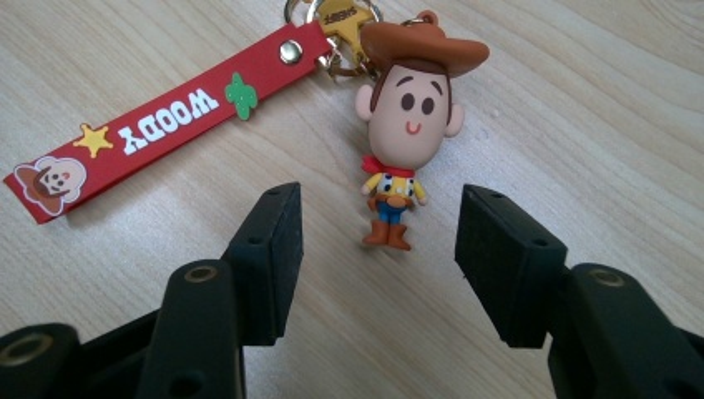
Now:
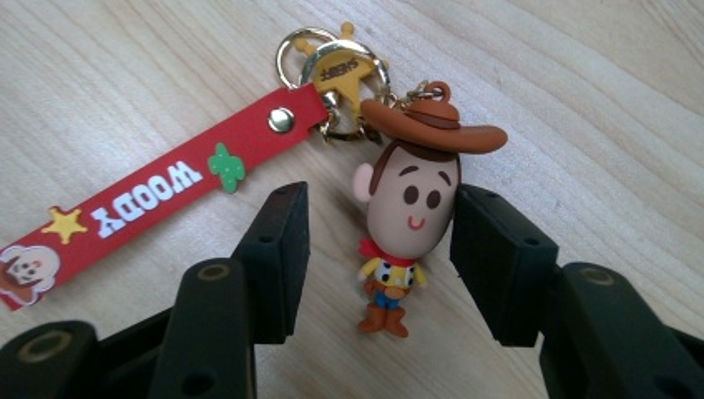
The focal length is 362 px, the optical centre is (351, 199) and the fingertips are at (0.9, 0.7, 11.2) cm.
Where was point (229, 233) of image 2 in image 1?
[244, 164]
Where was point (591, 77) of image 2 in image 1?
[561, 26]
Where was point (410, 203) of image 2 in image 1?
[407, 109]
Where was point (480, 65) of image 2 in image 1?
[463, 17]
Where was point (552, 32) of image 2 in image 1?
out of view
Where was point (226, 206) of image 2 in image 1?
[240, 138]
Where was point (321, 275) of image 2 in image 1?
[326, 199]
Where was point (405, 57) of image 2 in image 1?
[398, 10]
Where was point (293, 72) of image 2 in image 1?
[299, 22]
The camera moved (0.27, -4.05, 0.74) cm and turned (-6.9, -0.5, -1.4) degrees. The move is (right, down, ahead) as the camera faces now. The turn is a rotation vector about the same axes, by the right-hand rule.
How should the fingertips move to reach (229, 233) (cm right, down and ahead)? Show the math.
Same point in image 1: (244, 164)
Lens distortion: small
Without the rotation = (244, 164) rotated by (6.9, 0.5, 1.4) degrees = (247, 117)
Disparity in y = 117 - 233 = -116 px
Pixels from centre = 117 - 199 = -82 px
Depth = (focal length · move down - pixels from centre · move ahead) / disparity = (362 · (-4.05) - (-82) · 0.74) / (-116) = (-1466.1 - (-60.68)) / (-116) = -1405.42 / (-116) = 12.1 cm
Right of the camera = (x - centre x) · depth / focal length = (229 - 351) · 12.1 / 362 = -4.1 cm
Down from the camera = (y - centre y) · depth / focal length = (233 - 199) · 12.1 / 362 = 1.1 cm
From the fingertips = (right, down, depth) - fingertips = (-4.1, 1.1, 12.1) - (0.9, 0.7, 11.2) = (-5.0, 0.4, 0.9) cm
If I closed now, would that point be between the fingertips? maybe
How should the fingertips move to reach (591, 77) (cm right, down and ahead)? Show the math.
Same point in image 1: (561, 26)
Lens distortion: small
Without the rotation = (561, 26) rotated by (6.9, 0.5, 1.4) degrees = (585, -26)
Disparity in y = -26 - 77 = -103 px
Pixels from centre = -26 - 199 = -225 px
Depth = (focal length · move down - pixels from centre · move ahead) / disparity = (362 · (-4.05) - (-225) · 0.74) / (-103) = (-1466.1 - (-166.5)) / (-103) = -1299.6 / (-103) = 12.6 cm
Right of the camera ≈ 8.5 cm
Down from the camera ≈ -4.3 cm
From the fingertips = (right, down, depth) - fingertips = (8.5, -4.3, 12.6) - (0.9, 0.7, 11.2) = (7.6, -5.0, 1.4) cm
If I closed now, would that point be between the fingertips? no
